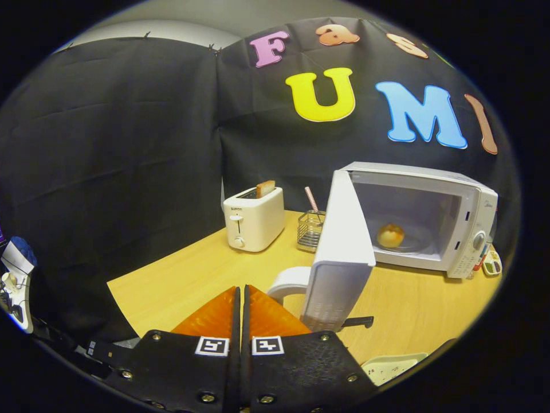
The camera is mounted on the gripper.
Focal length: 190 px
does the camera sit more than 20 centimetres from the bun @ (x=390, y=235)
A: No
B: Yes
B
camera to the toaster @ (x=253, y=219) distance pls
A: 17.8 centimetres
B: 29.4 centimetres
C: 48.5 centimetres
C
What's farther from the viewpoint: the point at (x=337, y=138) or the table @ (x=195, y=269)?
A: the table @ (x=195, y=269)
B: the point at (x=337, y=138)
B
In this photo, does the point at (x=256, y=201) lie less than 100 centimetres from the point the shot was taken from?
A: Yes
B: No
A
what depth is the point at (x=149, y=185) at
A: 37.2 centimetres
B: 67.0 centimetres
B
the point at (x=354, y=339) or the point at (x=131, y=206) nearer to camera
A: the point at (x=354, y=339)
B: the point at (x=131, y=206)
A
